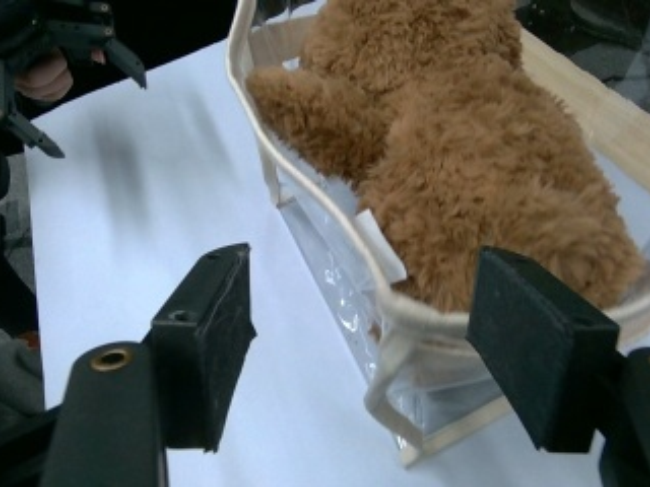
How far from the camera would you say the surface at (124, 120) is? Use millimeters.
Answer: ~508 mm
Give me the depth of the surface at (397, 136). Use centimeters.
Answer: ~21.3 cm
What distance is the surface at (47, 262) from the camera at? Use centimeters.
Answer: ~40.9 cm
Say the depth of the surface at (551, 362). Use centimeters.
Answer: ~7.3 cm
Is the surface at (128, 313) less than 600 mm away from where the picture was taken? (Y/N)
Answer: Y
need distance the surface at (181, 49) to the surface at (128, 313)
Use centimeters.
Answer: ~51.0 cm
